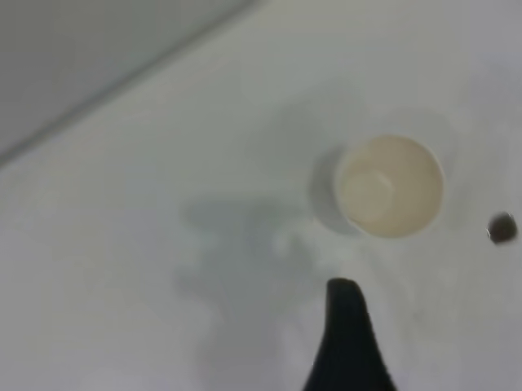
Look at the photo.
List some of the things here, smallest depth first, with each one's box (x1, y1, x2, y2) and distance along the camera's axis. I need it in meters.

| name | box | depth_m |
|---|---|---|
| small dark round object | [487, 213, 518, 244] | 0.530 |
| white cup | [334, 134, 445, 238] | 0.534 |

